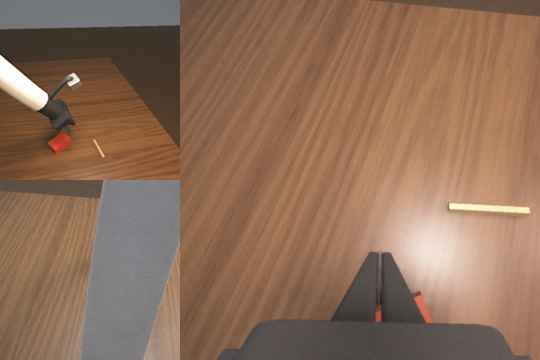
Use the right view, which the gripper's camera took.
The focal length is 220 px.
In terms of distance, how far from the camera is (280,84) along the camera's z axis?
29.8cm

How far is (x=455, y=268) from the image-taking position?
185mm

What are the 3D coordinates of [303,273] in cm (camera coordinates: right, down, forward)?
(-5.1, 8.6, 21.2)

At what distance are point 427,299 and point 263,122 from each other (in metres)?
0.262

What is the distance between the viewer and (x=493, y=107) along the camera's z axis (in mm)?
227

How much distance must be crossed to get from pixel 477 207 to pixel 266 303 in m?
0.207

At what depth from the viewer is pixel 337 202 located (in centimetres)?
22.8

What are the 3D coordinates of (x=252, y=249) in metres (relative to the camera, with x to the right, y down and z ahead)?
(-0.103, 0.068, 0.230)

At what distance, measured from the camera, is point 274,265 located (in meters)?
0.220

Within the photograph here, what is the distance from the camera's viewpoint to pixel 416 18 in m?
0.292

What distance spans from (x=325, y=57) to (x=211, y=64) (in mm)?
166

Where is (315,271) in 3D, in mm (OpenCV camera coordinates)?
(-39, 84, 210)

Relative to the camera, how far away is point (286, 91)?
0.292m

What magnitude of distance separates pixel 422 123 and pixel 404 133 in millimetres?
23

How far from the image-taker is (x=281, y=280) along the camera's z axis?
214 mm

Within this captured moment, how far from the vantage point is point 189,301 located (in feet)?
0.741

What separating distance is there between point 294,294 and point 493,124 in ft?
0.837
